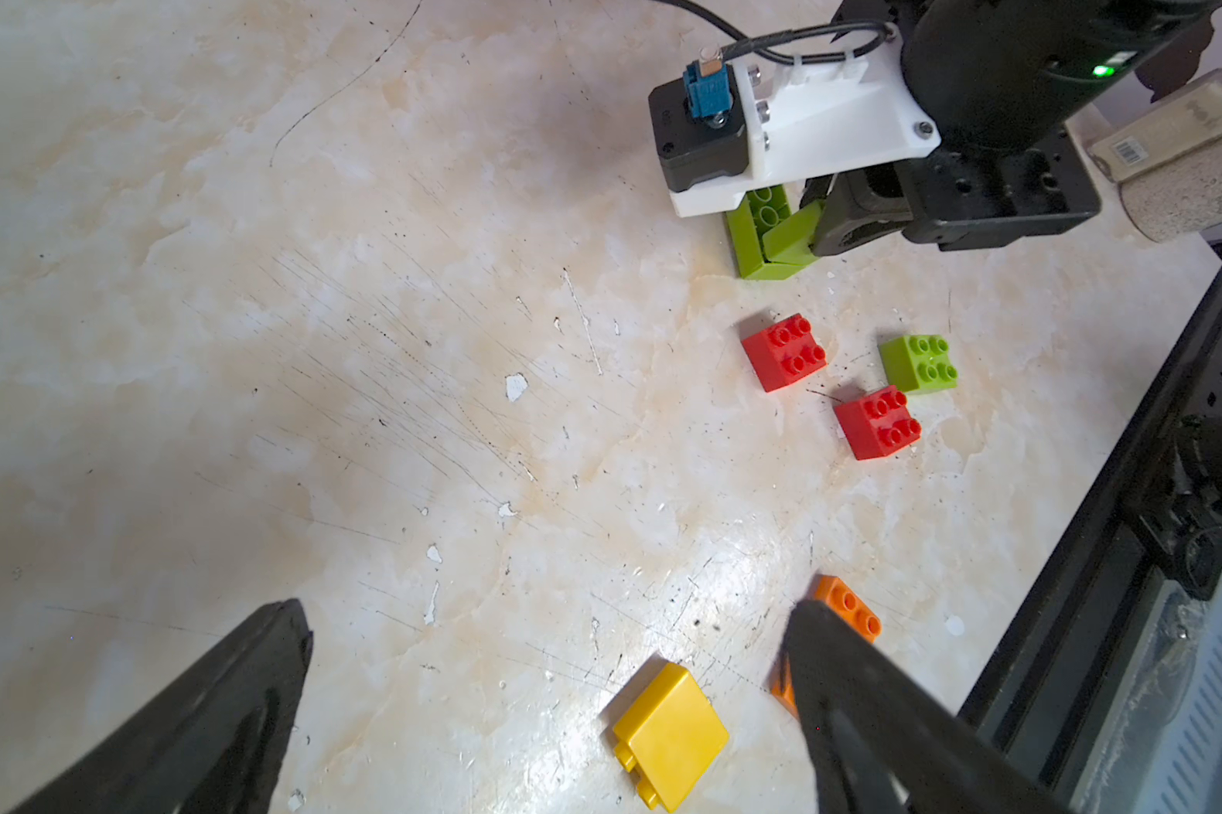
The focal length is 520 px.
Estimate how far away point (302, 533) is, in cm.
21.3
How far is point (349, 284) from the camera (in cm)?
24.9
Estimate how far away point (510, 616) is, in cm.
22.5
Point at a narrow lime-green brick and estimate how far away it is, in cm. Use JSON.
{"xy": [914, 356], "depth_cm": 31.3}
